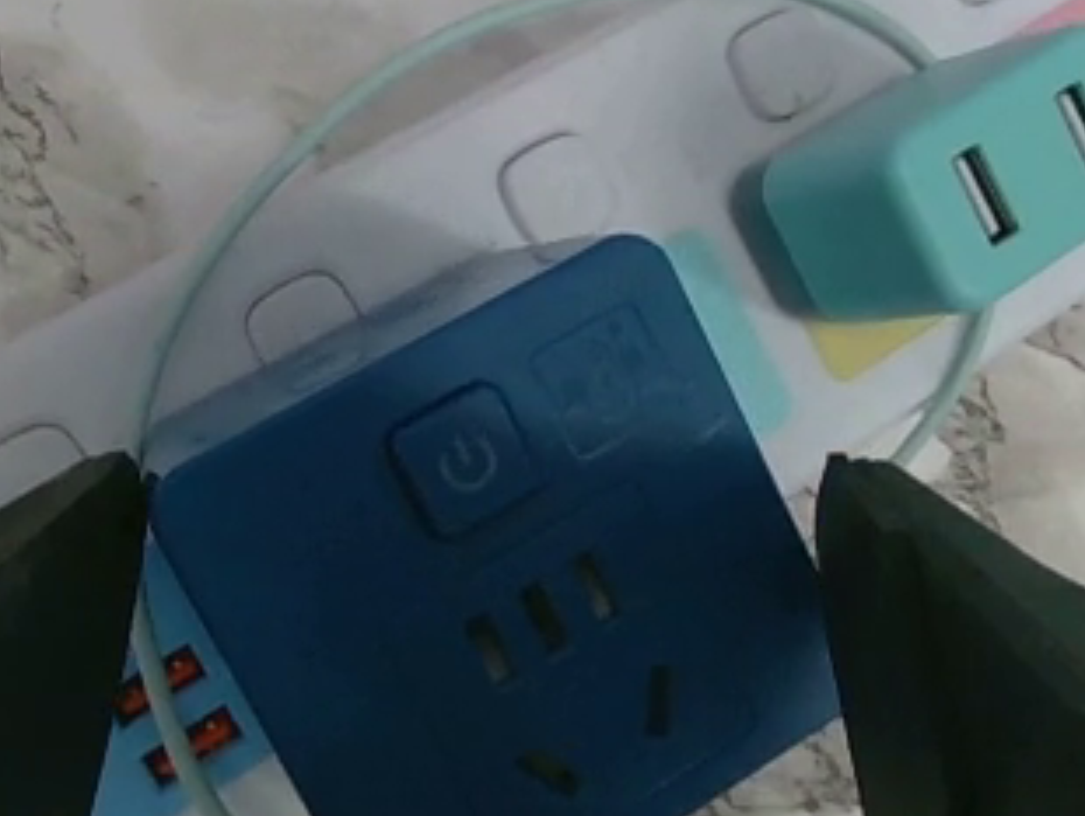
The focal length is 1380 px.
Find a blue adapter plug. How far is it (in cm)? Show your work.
Position in the image: (488, 555)
Edges: (258, 720), (761, 459)
Apparent span = √((761 - 258)² + (720 - 459)²) = 567 px
Physical span ≈ 5.7 cm
Distance from the camera = focal length · physical span / apparent span = 1380 · 5.7 / 567 = 13.9 cm
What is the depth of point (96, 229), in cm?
21.4
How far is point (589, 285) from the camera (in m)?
0.14
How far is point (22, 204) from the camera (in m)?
0.21
